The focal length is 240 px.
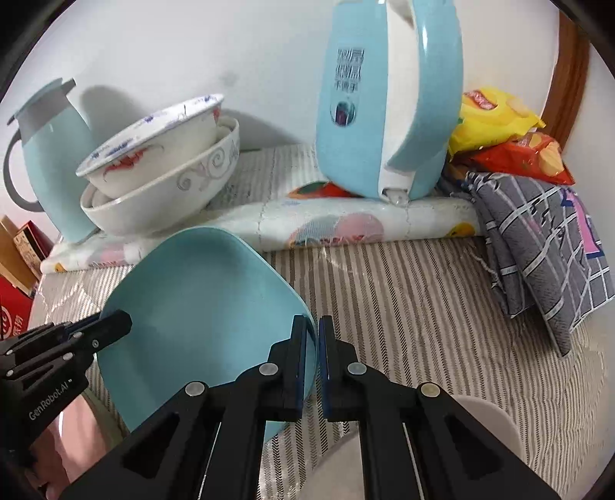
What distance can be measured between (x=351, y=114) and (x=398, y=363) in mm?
197

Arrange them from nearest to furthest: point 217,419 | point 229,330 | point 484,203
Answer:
point 217,419 → point 229,330 → point 484,203

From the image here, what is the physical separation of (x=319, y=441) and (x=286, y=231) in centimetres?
15.6

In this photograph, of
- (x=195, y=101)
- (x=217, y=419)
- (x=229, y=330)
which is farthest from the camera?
(x=195, y=101)

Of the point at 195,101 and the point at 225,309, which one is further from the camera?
the point at 195,101

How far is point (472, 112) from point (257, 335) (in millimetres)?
339

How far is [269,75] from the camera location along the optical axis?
22.6cm

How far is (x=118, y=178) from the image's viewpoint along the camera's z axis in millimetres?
134

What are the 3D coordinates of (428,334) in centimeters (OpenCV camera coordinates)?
(8.9, 5.5, 15.9)

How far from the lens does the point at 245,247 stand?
138mm

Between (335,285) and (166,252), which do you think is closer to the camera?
(166,252)

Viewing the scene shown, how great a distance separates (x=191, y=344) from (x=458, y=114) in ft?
0.747

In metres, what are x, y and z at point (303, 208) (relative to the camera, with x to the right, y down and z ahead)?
(-0.007, -0.045, 0.196)

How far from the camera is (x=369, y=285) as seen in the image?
0.183 meters

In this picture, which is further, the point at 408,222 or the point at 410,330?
the point at 408,222

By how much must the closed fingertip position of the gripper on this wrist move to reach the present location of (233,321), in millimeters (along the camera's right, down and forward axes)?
(-52, 2, 16)

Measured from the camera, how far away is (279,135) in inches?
11.91

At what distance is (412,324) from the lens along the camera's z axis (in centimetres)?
16.4

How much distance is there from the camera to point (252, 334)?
14.0cm

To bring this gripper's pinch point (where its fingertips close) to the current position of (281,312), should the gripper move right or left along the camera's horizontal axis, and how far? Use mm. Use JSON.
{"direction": "left", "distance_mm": 19}

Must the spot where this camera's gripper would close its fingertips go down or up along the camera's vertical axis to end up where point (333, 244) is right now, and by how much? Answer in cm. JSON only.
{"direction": "up", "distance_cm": 5.1}

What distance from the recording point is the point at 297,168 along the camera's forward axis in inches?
10.74

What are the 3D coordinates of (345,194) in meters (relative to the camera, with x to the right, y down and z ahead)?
(0.034, -0.069, 0.235)

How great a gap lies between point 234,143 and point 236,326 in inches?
6.37

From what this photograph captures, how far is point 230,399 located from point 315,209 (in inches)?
6.34

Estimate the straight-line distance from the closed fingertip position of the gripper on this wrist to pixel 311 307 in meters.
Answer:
0.046

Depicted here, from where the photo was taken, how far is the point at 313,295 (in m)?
0.180
